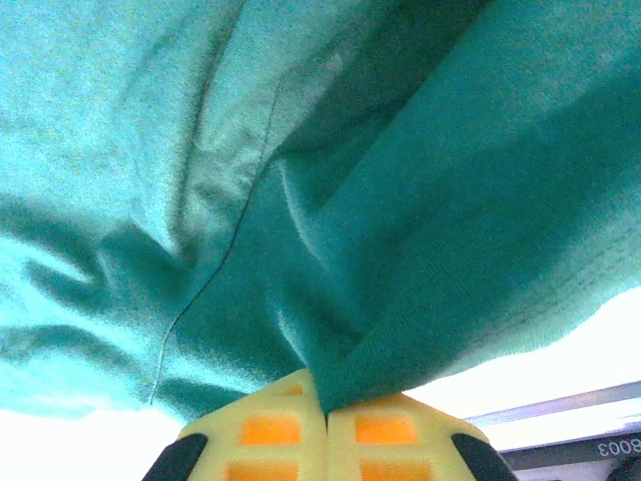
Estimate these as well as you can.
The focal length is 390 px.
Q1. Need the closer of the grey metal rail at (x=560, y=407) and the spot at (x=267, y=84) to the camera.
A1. spot at (x=267, y=84)

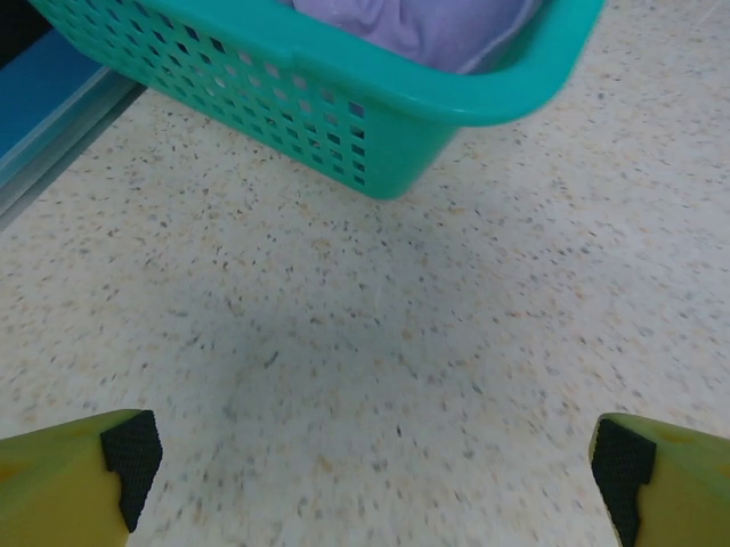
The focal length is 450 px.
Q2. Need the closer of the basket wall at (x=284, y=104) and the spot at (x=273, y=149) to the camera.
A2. basket wall at (x=284, y=104)

